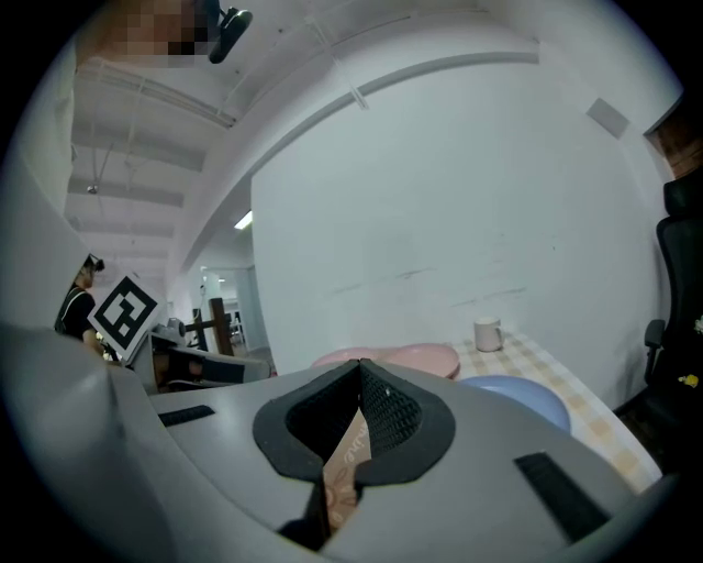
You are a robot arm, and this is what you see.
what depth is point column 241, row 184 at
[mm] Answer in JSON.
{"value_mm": 1195}
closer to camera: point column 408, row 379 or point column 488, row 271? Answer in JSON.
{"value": "point column 408, row 379"}
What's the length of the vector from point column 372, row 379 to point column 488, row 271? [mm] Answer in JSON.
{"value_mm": 619}
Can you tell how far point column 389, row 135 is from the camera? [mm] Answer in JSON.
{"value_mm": 639}
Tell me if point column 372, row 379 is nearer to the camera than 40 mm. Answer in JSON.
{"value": false}
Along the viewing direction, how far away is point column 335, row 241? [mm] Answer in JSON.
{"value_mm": 774}
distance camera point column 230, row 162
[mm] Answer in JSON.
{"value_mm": 1292}
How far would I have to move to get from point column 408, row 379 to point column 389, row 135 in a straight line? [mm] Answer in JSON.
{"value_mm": 932}
